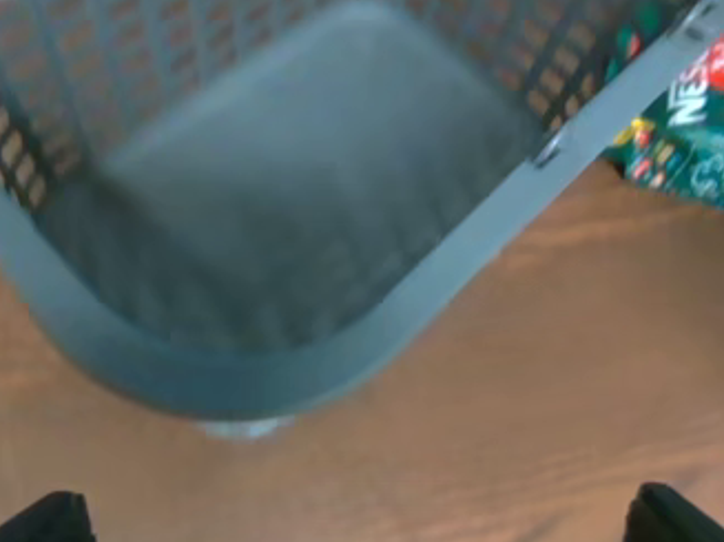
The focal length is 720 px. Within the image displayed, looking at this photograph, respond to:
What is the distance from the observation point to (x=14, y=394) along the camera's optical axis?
1.493 feet

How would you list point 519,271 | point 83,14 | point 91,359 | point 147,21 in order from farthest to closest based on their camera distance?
1. point 519,271
2. point 147,21
3. point 83,14
4. point 91,359

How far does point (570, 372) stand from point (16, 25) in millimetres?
423

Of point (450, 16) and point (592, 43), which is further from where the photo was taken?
point (450, 16)

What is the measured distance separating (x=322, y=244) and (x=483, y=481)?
19.4cm

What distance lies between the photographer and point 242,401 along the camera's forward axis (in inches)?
7.62

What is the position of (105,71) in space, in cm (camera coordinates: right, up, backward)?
(-16.5, 12.8, -45.1)

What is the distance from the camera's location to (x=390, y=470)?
476 mm

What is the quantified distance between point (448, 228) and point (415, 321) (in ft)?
1.061

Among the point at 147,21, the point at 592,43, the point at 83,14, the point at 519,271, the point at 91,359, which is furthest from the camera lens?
the point at 519,271

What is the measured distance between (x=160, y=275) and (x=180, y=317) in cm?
3.3

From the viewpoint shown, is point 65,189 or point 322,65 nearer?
point 65,189

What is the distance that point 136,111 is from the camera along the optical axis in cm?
50.3

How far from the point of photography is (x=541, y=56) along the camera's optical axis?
21.32 inches

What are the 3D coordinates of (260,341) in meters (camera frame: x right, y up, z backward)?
(-0.068, -0.046, -0.469)

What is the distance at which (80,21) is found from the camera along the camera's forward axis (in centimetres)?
40.8

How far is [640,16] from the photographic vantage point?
45.8 cm

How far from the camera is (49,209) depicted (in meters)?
0.474

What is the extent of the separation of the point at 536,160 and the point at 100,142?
34.7 centimetres

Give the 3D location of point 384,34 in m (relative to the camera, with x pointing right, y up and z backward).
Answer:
(0.017, 0.196, -0.600)

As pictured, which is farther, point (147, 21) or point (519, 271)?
point (519, 271)

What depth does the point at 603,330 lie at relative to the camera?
21.62 inches
